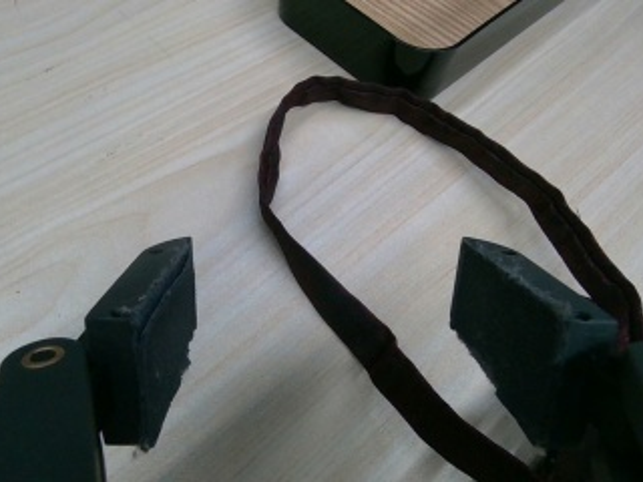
### Can you see whether the table near (43, 131) or the dark neck strap near (384, 332) is farther from the camera?
The table is further.

### closer one? point (121, 292) / point (75, 268)
Closer: point (121, 292)

### ok so point (183, 460) and point (479, 227), which one is further away from the camera in this shot
Point (479, 227), by depth.

### What distance separates the dark neck strap near (384, 332) from point (358, 396)? Roughly is fine.
Estimated: 22 mm.

